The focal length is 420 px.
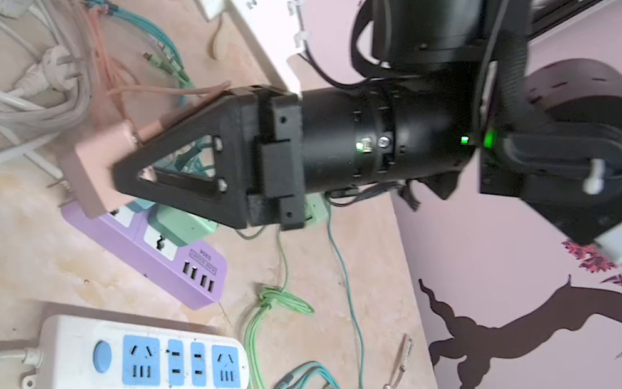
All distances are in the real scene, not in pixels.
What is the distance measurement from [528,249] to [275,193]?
748 millimetres

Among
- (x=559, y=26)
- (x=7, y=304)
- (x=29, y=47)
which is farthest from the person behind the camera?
(x=559, y=26)

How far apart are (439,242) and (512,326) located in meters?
0.188

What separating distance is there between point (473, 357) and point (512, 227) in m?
0.233

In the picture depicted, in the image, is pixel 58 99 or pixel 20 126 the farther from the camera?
pixel 58 99

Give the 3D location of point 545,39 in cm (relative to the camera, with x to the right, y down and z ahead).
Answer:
(41.2, -26.2, 94.9)

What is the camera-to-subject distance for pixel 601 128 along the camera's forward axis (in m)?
0.229

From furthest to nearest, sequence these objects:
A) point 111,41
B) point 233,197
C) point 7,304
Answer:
point 111,41 > point 7,304 > point 233,197

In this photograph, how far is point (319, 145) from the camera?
0.239 m

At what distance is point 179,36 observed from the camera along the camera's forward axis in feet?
1.740

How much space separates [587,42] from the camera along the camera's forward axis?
0.909 meters

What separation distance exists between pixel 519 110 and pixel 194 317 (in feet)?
0.954

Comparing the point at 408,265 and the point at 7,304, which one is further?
the point at 408,265

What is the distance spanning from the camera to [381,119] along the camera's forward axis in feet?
0.817

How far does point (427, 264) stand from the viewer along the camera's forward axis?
940 mm

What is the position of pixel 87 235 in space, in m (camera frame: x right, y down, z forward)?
(-0.185, 0.031, 0.315)

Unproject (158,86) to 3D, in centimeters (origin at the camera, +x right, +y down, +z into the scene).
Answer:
(-17.4, -11.5, 46.0)

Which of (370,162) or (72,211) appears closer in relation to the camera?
(370,162)

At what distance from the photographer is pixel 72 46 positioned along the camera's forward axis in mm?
356

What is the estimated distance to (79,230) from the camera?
31.0cm

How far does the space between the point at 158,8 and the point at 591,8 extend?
2.532ft

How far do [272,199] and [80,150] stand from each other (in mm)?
111

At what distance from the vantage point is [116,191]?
22.8cm
